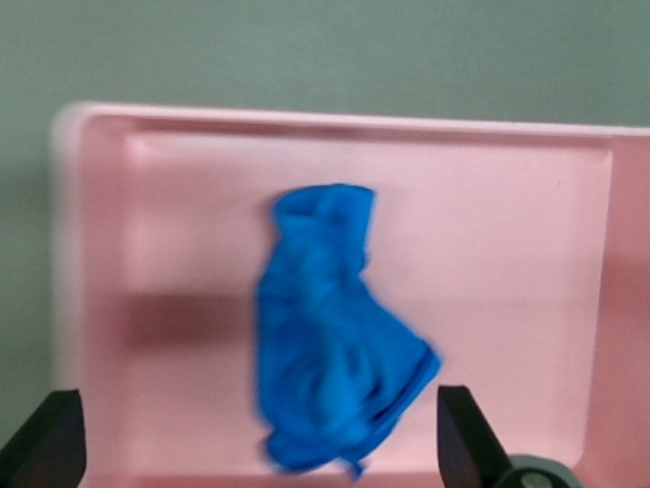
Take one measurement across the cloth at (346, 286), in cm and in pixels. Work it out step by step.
True size ≈ 16.6 cm
Edges: (345, 185), (350, 466)
Size in pixels = √((350 - 345)² + (466 - 185)²) = 281 px
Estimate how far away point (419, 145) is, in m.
0.35
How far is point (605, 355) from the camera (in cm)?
36.9
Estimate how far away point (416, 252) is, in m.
0.36
